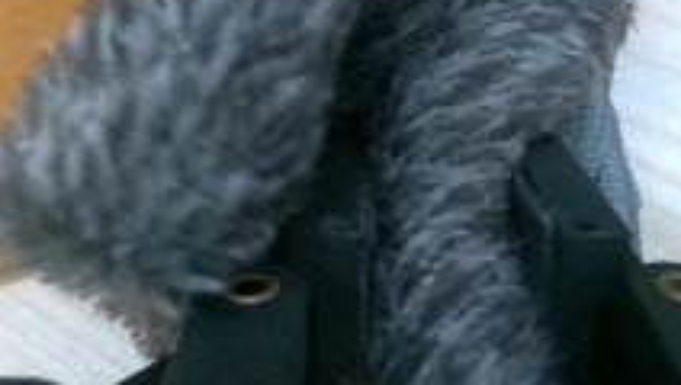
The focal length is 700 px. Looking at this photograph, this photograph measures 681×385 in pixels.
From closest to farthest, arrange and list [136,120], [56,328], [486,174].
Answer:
1. [136,120]
2. [486,174]
3. [56,328]

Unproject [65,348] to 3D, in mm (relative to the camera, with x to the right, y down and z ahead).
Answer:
(-51, 29, 134)

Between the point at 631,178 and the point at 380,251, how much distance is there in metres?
0.068

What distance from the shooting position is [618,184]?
0.361 feet

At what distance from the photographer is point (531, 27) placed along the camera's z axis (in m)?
0.090

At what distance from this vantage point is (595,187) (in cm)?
8.2

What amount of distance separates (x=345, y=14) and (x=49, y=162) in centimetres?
3.3

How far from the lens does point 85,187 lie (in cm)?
6.7

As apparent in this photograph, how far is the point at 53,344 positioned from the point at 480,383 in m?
0.090

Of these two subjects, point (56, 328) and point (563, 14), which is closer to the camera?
point (563, 14)

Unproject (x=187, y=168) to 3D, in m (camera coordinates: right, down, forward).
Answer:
(-0.015, -0.002, 0.069)

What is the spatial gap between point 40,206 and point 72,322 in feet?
0.244

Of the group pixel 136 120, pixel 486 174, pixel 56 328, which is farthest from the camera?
pixel 56 328

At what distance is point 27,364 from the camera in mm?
134

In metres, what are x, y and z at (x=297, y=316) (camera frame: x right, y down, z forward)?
(-0.004, 0.012, 0.070)

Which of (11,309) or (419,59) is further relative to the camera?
(11,309)

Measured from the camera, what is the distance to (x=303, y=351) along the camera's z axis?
0.065m

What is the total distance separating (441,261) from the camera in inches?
3.29

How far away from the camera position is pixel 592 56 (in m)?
0.092

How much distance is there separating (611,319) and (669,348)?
0.013 meters

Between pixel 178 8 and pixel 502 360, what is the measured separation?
5.0cm

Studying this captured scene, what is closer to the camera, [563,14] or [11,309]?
[563,14]

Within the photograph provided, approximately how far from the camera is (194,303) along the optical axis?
2.82 inches
